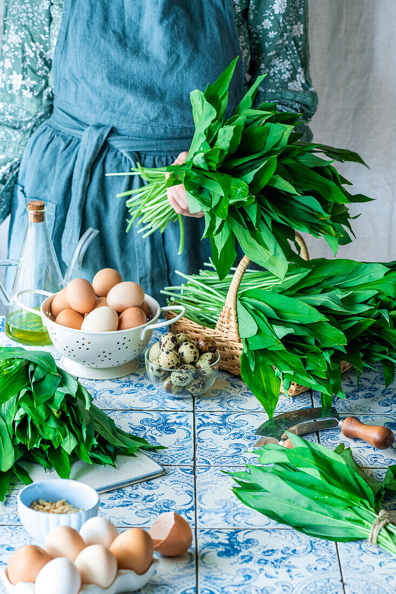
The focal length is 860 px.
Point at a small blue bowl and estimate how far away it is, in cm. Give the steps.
Position in the image: (54, 494)
Edges: (18, 513), (98, 497)
Span in pixels = sqrt((98 - 18)**2 + (513 - 497)**2) = 82 px
Actual span ~ 9.1 cm
Depth = focal length * actual span / span in pixels = 860 * 9.1 / 82 = 95.4 cm
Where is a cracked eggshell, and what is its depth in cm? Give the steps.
Position in the image: (171, 534)
Edges: (163, 513), (178, 555)
Span in pixels = sqrt((178 - 163)**2 + (555 - 513)**2) = 45 px
Actual span ~ 4.9 cm
Depth = focal length * actual span / span in pixels = 860 * 4.9 / 45 = 93.6 cm
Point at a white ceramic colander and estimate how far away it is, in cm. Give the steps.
Position in the image: (99, 344)
Edges: (17, 304), (179, 319)
Span in pixels = sqrt((179 - 17)**2 + (319 - 304)**2) = 163 px
Actual span ~ 23.9 cm
Depth = focal length * actual span / span in pixels = 860 * 23.9 / 163 = 126.1 cm
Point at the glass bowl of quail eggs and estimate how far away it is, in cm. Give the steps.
Position in the image: (182, 364)
Edges: (146, 366), (219, 363)
Span in pixels = sqrt((219 - 146)**2 + (366 - 363)**2) = 73 px
Actual span ~ 10.5 cm
Depth = focal length * actual span / span in pixels = 860 * 10.5 / 73 = 123.7 cm
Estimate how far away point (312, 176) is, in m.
1.17
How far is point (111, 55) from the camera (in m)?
1.63
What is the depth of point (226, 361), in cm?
131.4
